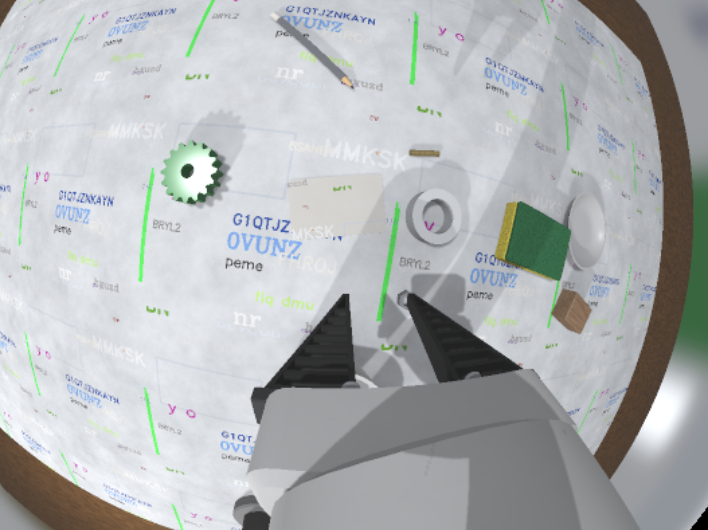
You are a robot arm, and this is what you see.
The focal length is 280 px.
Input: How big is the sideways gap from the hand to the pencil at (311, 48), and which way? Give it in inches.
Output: left: 1.9 inches
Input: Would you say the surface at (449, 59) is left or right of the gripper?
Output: right
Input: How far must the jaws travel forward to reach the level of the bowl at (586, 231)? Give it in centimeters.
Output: 15.3 centimeters
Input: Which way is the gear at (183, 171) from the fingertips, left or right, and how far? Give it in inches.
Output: left: 6.3 inches
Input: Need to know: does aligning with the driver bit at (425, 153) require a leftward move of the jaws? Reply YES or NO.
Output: NO
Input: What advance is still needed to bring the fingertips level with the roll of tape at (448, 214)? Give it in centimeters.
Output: 12.5 centimeters
